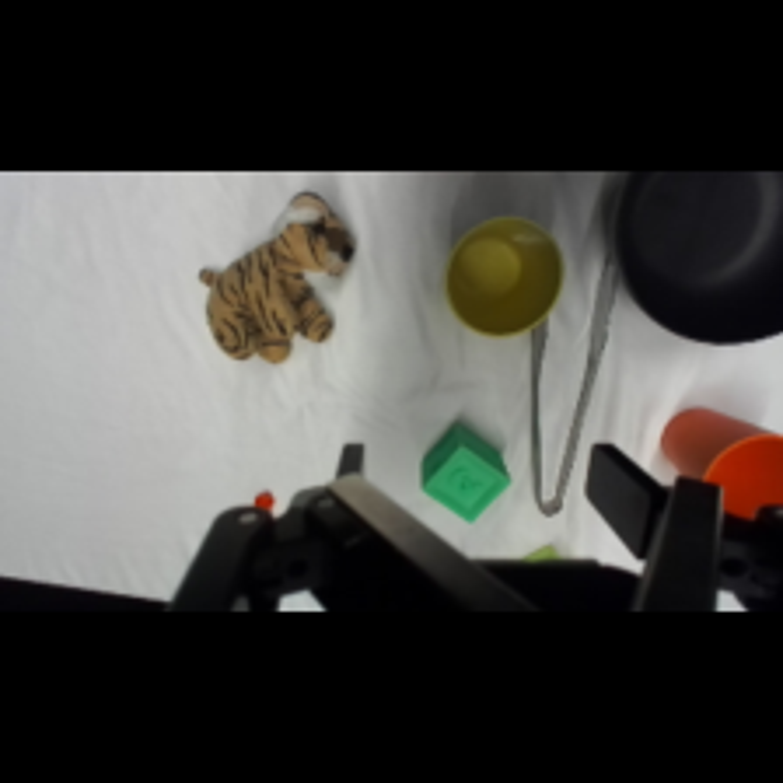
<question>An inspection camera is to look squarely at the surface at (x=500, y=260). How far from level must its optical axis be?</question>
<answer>88 deg</answer>
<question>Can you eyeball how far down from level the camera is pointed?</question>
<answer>72 deg</answer>
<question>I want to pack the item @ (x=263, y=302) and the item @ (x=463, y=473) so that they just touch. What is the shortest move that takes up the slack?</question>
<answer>13.7 centimetres</answer>
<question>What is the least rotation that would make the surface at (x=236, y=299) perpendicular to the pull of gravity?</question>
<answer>3 deg</answer>
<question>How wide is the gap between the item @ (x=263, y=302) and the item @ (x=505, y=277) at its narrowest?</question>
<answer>7.8 centimetres</answer>
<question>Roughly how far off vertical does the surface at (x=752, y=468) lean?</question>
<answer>31 deg</answer>
